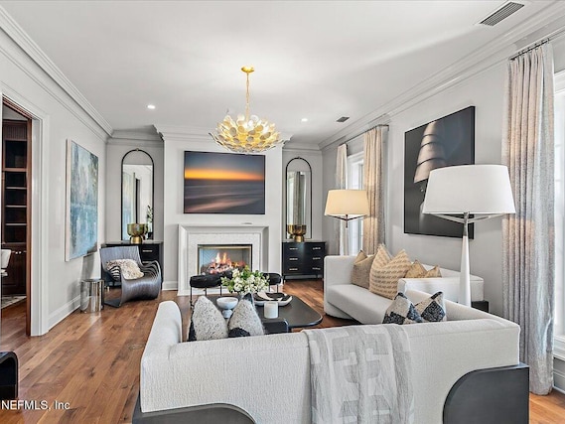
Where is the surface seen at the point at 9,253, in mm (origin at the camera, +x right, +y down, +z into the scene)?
(-3539, 541, 4749)

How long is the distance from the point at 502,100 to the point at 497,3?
0.85 m

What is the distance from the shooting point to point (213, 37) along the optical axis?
9.89ft

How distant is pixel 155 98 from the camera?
4.64 m

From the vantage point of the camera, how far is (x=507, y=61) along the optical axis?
119 inches

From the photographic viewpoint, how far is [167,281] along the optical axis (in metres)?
6.29

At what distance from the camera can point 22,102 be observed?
10.7 feet

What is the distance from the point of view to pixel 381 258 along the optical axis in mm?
3955

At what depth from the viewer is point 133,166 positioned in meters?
6.71

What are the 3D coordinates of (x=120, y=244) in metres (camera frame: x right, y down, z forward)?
(-2.79, 0.56, 6.34)

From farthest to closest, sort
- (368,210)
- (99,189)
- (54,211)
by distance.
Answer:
(99,189), (368,210), (54,211)

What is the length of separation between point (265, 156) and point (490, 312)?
4.41 metres

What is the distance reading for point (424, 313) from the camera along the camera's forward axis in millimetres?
1949

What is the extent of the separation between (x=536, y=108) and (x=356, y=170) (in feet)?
12.0

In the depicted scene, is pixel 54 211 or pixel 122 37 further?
pixel 54 211

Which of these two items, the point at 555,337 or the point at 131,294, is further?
the point at 131,294

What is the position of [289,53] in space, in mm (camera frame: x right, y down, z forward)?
(61, -1428, 3325)

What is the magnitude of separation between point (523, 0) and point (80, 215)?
515cm

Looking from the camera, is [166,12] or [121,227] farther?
[121,227]

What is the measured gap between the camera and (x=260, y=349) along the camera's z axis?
4.69ft

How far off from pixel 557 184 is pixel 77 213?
16.8 feet

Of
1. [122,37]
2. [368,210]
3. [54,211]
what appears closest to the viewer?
[122,37]

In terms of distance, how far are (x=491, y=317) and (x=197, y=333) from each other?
1.44 meters
